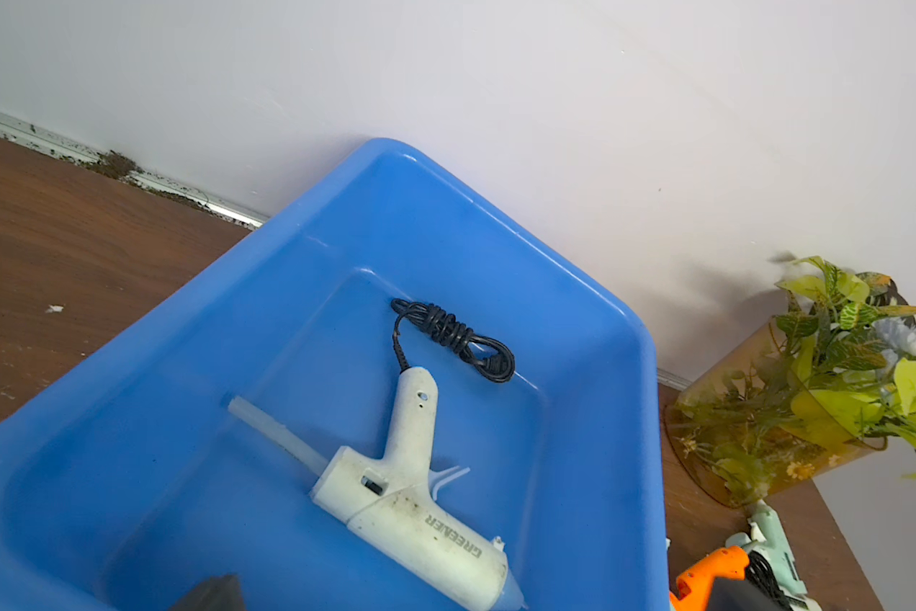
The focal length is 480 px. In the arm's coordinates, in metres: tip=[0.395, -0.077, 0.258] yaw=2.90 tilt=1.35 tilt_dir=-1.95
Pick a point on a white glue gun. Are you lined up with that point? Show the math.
White glue gun: pixel (379, 496)
Going straight down, the gripper lands: below the image
Gap right in the image ≈ 0.050 m
Gap up in the image ≈ 0.123 m
Image right, in the arm's axes = (cos(yaw), sin(yaw)) = (cos(2.90), sin(2.90)) = (-0.971, 0.239)
Image up, in the arm's axes = (-sin(yaw), cos(yaw)) = (-0.239, -0.971)
Move = gap right * image right + gap up * image up = 0.050 * (-0.971, 0.239) + 0.123 * (-0.239, -0.971) = (-0.078, -0.107) m
New position = tip + move = (0.395, -0.077) + (-0.078, -0.107) = (0.317, -0.184) m
Length of the move = sqrt((-0.078)^2 + (-0.107)^2) = 0.132 m
Lined up (within 0.02 m)? 0.132 >= 0.02, so no
